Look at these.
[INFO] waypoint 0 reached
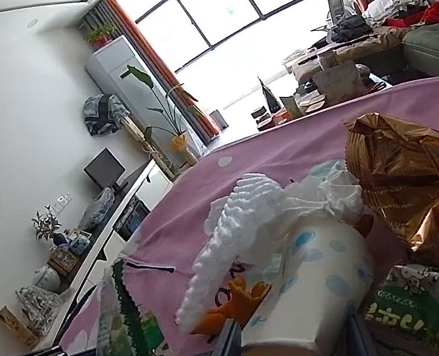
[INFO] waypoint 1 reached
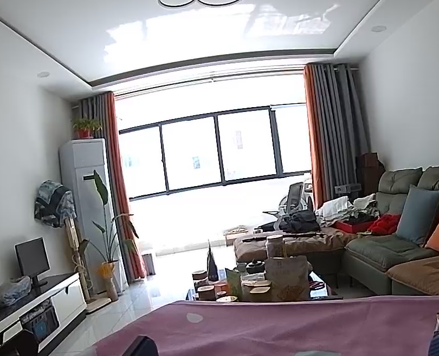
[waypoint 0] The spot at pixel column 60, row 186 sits two hundred forty-three centimetres from the camera.
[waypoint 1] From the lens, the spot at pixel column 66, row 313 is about two hundred thirty-one centimetres away.
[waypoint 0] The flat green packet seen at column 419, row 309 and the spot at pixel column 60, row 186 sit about two hundred sixty-nine centimetres from each other.
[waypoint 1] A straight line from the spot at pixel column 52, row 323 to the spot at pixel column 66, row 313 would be twenty-five centimetres long.
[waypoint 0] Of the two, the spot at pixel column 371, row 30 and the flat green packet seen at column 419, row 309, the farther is the spot at pixel column 371, row 30.
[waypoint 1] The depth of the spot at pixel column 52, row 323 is two hundred six centimetres.
